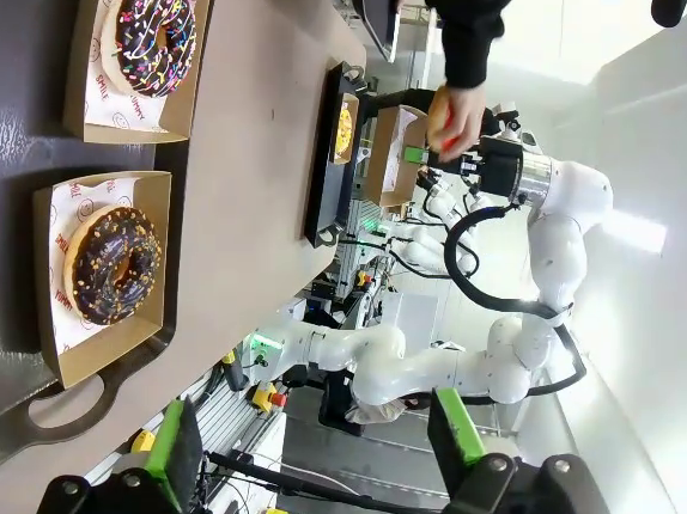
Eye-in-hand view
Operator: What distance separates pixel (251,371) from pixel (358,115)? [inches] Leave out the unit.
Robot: 27.7
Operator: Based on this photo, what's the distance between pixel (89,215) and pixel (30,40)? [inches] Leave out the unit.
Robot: 5.4
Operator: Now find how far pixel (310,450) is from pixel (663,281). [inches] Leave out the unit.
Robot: 140.2
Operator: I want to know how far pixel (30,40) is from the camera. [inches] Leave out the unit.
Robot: 7.6
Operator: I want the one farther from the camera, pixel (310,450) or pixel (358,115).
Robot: pixel (310,450)
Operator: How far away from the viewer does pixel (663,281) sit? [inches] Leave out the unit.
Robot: 86.8
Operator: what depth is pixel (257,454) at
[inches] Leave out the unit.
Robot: 45.2
